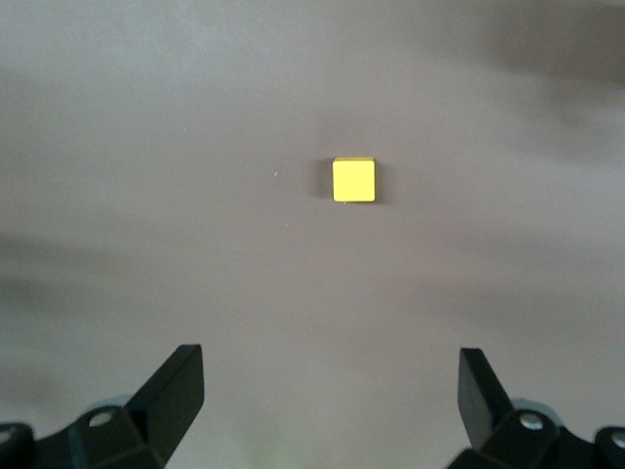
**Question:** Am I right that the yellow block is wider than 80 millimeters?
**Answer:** no

